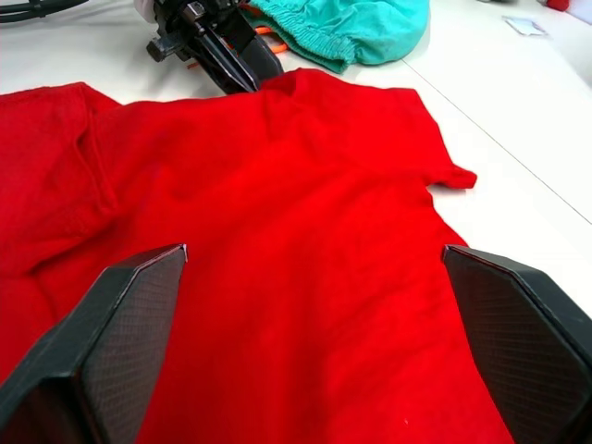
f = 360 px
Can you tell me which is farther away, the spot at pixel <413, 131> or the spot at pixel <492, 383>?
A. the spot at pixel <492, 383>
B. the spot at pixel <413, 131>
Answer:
B
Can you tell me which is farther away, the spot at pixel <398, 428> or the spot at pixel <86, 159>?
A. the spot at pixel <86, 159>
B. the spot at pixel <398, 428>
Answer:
A
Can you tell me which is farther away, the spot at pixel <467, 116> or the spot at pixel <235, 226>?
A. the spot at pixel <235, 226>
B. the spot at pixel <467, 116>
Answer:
B
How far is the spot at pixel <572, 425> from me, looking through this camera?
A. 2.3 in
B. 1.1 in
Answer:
A
